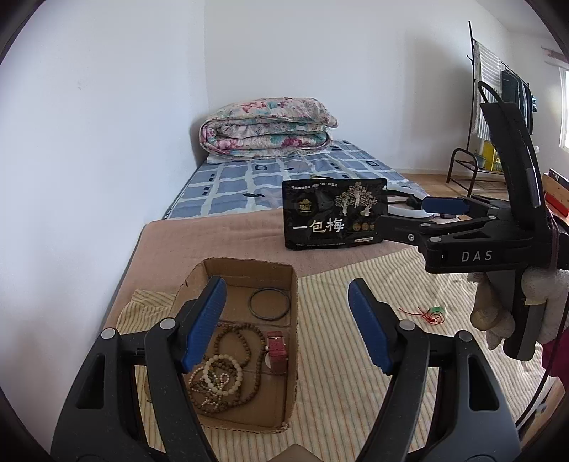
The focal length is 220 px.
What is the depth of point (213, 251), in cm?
48.5
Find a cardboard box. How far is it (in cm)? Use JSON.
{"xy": [265, 409], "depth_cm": 20.1}
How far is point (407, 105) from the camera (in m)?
1.50
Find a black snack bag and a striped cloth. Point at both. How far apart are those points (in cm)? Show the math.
Black snack bag: pixel (326, 212), depth ≈ 46.2 cm
Striped cloth: pixel (342, 388), depth ≈ 22.5 cm
Difference in the image plane ≈ 24.5 cm
Depth difference = 46.2 − 22.5 = 23.7 cm
Distance = √(difference in the image plane² + depth difference²) = √(24.5² + 23.7²) = 34.1 cm
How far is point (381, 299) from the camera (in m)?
0.35
